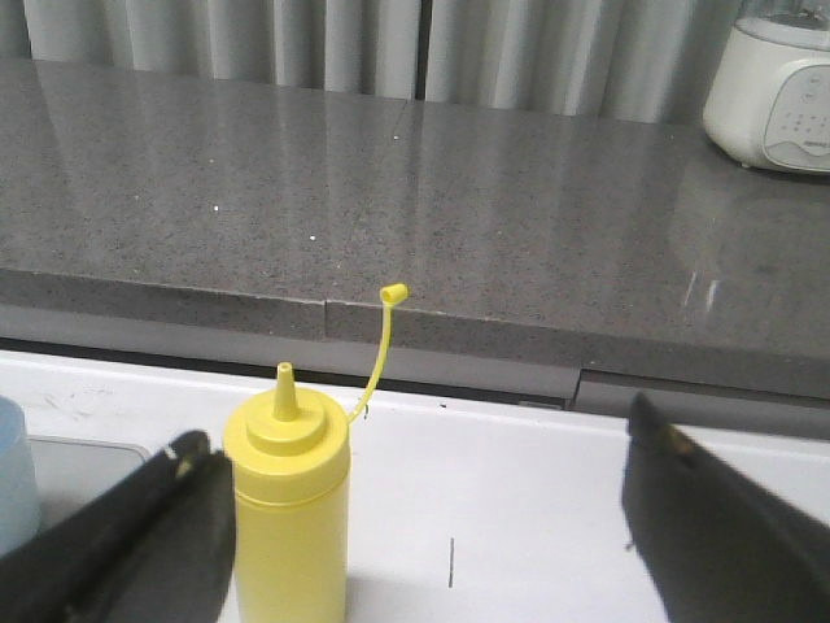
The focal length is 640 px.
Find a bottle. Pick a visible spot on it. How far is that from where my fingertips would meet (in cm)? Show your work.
Where the fingertips would meet: pixel (427, 472), depth ≈ 11.7 cm
Bottle: pixel (287, 435), depth ≈ 29.2 cm
Ahead = object depth - fingertip depth = 29.2 - 11.7 = 17.5 cm
Right of the fingertips ≈ -6.0 cm
Down from the fingertips ≈ 3.1 cm
Straight-line distance = sqrt(ahead^2 + right^2 + down^2) = sqrt(17.5^2 + (-6.0)^2 + 3.1^2) = 18.8 cm
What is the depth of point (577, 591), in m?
0.43
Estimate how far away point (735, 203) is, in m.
0.78
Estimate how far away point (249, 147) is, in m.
0.82
